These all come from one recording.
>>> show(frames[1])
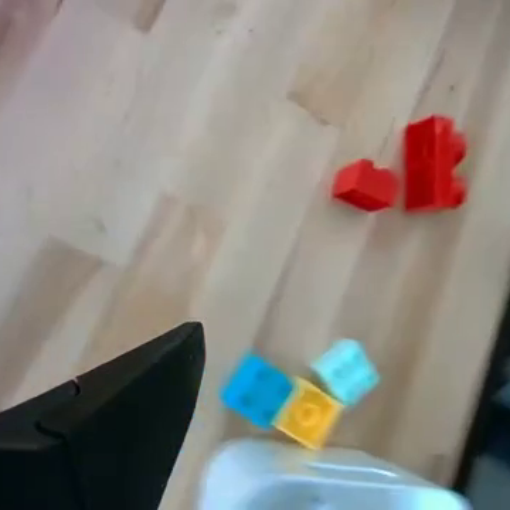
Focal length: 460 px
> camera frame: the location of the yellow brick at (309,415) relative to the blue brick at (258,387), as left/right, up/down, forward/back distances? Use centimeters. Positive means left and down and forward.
(-2.9, 2.1, 1.3)
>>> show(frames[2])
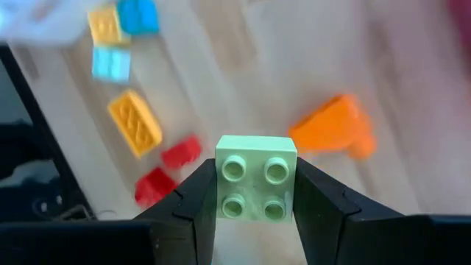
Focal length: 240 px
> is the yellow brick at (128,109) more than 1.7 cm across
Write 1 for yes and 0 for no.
1
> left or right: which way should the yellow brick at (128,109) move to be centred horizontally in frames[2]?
right
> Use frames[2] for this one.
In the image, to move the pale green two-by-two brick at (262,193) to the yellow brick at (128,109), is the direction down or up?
up
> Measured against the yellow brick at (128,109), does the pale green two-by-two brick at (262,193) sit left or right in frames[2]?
right
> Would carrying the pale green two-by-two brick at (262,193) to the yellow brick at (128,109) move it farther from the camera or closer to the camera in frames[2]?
farther
